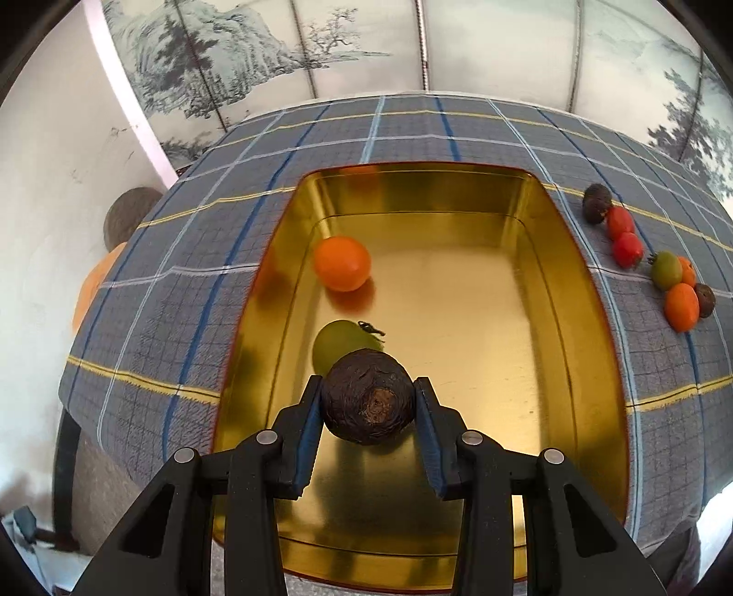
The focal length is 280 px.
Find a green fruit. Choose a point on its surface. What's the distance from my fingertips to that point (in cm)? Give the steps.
Where the fingertips would meet: pixel (367, 383), depth: about 13.1 cm
Green fruit: pixel (339, 338), depth: about 13.2 cm
Ahead = object depth - fingertip depth = 13.2 - 13.1 = 0.1 cm
Right of the fingertips: about -1.3 cm
Down from the fingertips: about -2.1 cm
Straight-line distance = sqrt(ahead^2 + right^2 + down^2) = sqrt(0.1^2 + (-1.3)^2 + (-2.1)^2) = 2.5 cm
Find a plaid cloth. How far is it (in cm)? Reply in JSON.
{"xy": [143, 375], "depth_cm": 17.2}
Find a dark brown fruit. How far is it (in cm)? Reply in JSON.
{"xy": [367, 392], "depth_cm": 10.0}
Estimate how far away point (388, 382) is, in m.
0.103
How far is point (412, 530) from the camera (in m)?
0.107
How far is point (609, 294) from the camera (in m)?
0.157
